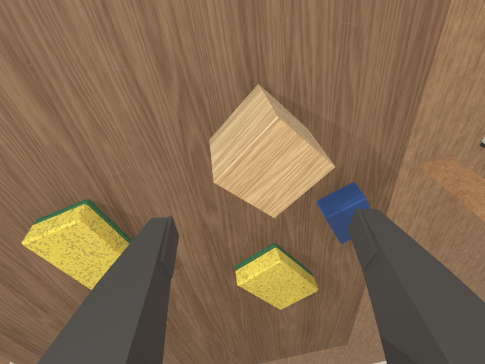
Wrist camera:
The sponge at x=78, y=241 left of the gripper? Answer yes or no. Yes
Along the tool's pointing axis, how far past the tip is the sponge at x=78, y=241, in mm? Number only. 47
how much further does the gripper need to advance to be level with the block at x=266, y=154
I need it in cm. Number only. 4.9
